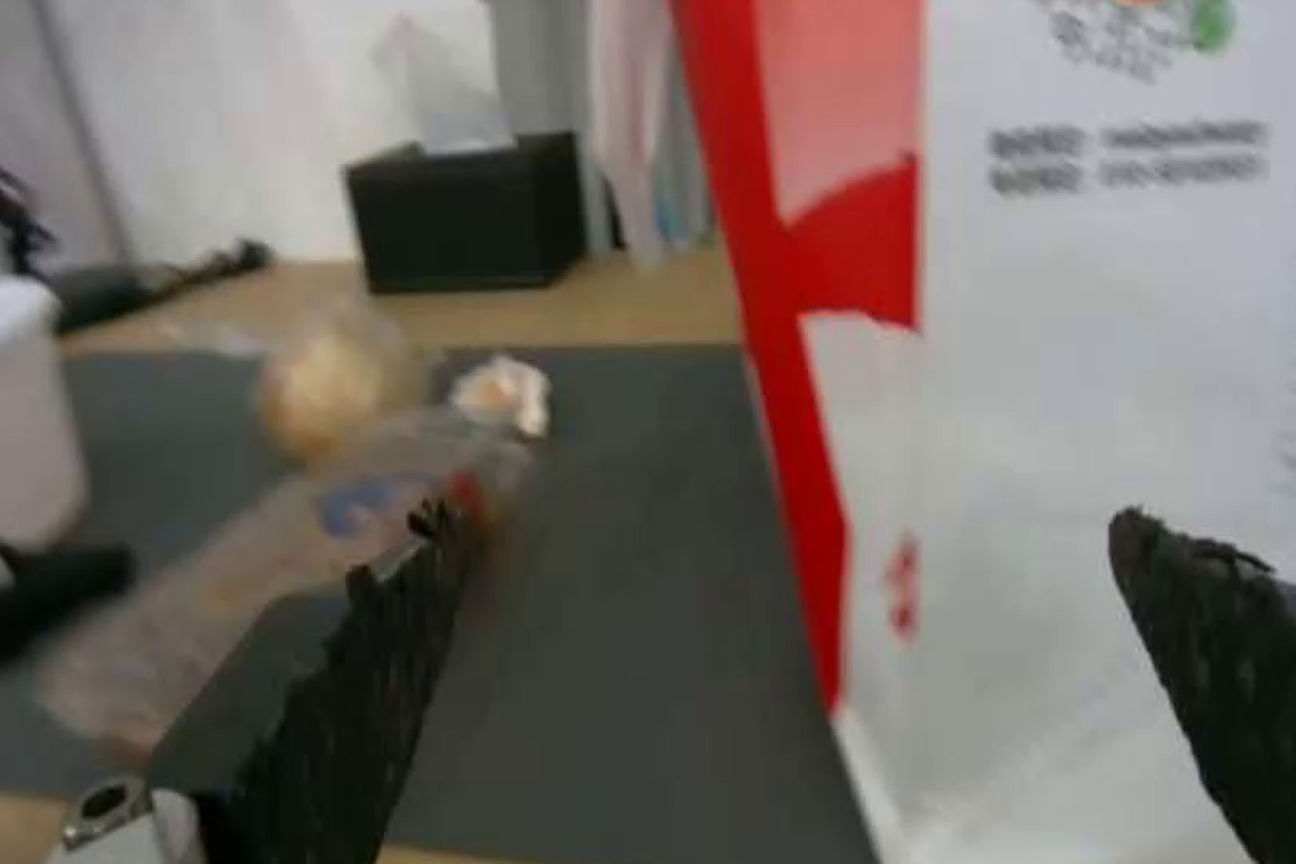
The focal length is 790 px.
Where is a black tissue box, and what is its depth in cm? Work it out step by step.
Position in the image: (471, 220)
Opposite edges: (355, 225), (580, 206)
Size in the image = √((580 - 355)² + (225 - 206)²) = 226 px
Actual size ≈ 22.5 cm
Distance = focal length · actual size / size in the image = 790 · 22.5 / 226 = 78.7 cm
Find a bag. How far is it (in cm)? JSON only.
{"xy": [1097, 236], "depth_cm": 17.5}
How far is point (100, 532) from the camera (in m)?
0.44
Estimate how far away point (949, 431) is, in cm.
19.5
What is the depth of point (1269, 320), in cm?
17.4
